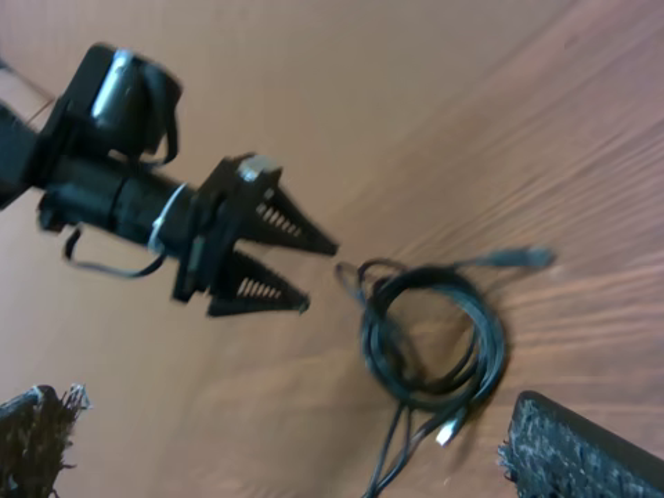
Report the depth value at the spot at pixel x=320, y=371.
Looks like 535 mm.
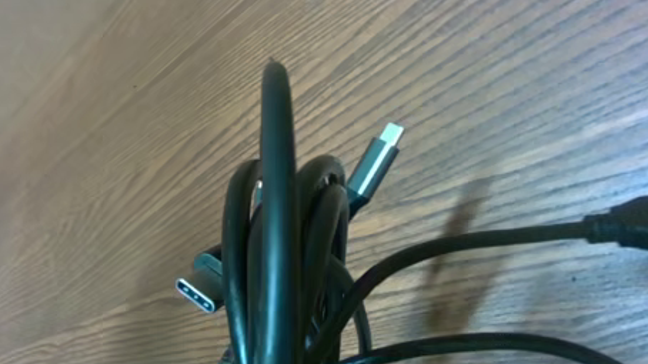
Report the depth value at the spot at pixel x=284, y=52.
Looks like 333 mm.
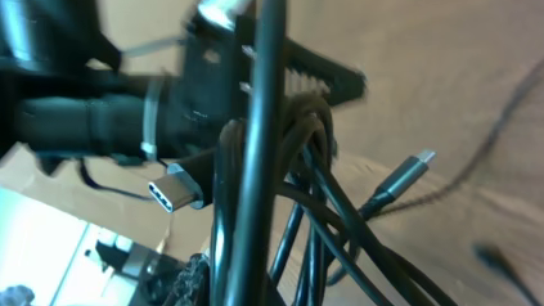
Report the depth value at the spot at pixel x=152, y=242.
Looks like 1005 mm.
